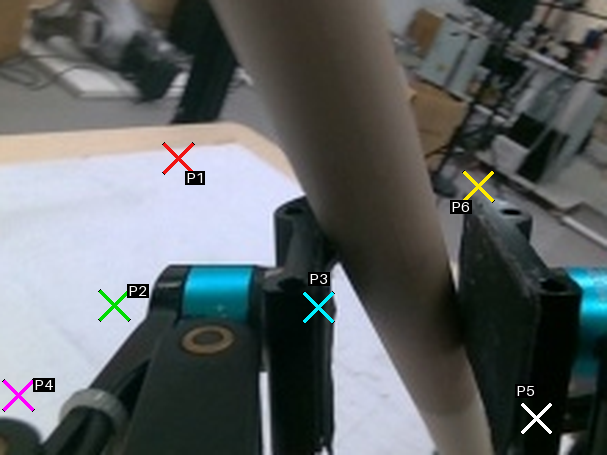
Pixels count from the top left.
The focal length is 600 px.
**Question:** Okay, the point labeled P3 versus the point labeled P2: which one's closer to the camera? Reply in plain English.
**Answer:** The point labeled P3 is nearer the lens.

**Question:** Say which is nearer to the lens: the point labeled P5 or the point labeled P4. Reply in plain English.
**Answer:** The point labeled P5, by the look of it.

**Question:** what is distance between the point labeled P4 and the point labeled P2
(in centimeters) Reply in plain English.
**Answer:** It comes to 9 centimeters.

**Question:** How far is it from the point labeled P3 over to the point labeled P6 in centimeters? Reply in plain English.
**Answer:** I'd say 338 centimeters.

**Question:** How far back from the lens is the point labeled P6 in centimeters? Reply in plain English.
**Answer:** Estimated at 330 centimeters.

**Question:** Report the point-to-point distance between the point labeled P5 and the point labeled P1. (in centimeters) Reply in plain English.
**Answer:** Roughly 52 centimeters in a straight line.

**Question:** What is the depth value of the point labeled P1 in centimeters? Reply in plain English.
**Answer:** 57 centimeters.

